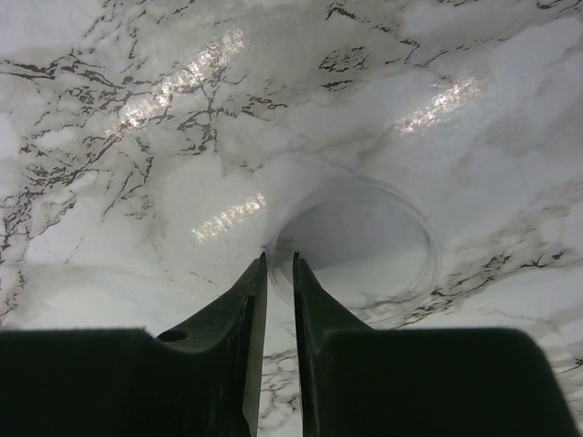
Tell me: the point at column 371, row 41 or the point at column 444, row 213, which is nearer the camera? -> the point at column 371, row 41
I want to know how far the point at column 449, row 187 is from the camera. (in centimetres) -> 12.5 cm
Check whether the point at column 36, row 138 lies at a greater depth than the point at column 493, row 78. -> yep
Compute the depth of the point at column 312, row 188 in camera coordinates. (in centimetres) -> 13.2 cm
